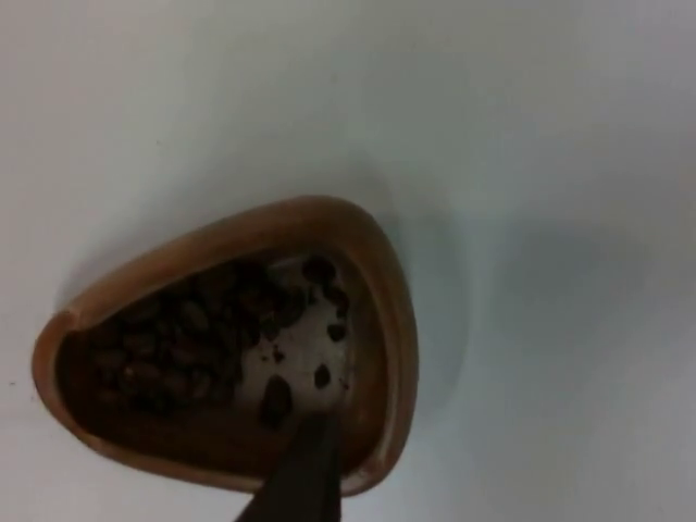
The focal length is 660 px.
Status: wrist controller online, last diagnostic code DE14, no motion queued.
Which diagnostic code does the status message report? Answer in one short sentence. The reported diagnostic code is DE14.
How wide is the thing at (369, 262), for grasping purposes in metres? 0.096 m
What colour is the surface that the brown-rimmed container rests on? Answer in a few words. White or pale grey
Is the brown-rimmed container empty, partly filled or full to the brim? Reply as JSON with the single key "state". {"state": "partly filled"}
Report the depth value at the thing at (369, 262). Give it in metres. 0.162 m
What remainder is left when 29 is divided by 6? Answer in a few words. A remainder of 5
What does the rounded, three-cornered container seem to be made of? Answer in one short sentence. It looks like it is made of glazed ceramic.
